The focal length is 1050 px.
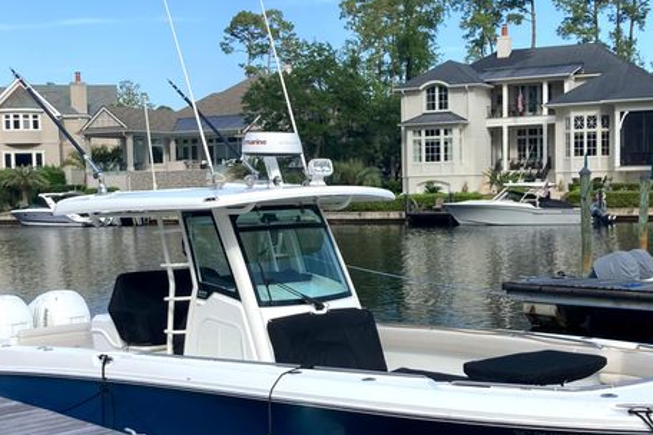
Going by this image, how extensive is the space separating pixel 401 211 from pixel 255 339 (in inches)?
1887

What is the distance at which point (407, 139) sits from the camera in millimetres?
64058

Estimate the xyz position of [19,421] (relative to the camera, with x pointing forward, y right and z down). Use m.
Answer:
(8.84, -2.61, 1.73)

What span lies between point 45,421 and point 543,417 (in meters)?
4.38

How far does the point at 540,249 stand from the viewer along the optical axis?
1474 inches

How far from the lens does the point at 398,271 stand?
30.8 metres

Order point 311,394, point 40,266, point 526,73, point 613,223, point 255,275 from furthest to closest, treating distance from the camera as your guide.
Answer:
point 526,73, point 613,223, point 40,266, point 255,275, point 311,394

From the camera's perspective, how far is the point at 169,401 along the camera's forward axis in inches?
328

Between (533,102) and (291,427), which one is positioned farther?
(533,102)

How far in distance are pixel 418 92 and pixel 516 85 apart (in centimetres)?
596

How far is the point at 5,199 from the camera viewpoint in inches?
2862

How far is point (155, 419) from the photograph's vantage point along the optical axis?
28.1 ft

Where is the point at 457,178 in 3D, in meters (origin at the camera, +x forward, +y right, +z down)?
(62.89, 7.83, -2.34)

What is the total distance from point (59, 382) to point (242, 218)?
2392 millimetres

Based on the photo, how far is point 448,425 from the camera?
22.5ft

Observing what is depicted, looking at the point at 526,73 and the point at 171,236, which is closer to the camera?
the point at 171,236

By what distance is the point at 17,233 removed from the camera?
2165 inches

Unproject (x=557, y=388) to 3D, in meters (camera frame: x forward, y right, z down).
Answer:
(7.01, 1.56, 1.15)

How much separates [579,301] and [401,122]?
46.4 meters

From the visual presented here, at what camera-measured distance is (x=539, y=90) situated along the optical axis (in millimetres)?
63910

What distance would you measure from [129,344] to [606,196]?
45075mm

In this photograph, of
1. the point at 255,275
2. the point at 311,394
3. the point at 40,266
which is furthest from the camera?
the point at 40,266

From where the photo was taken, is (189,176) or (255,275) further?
(189,176)
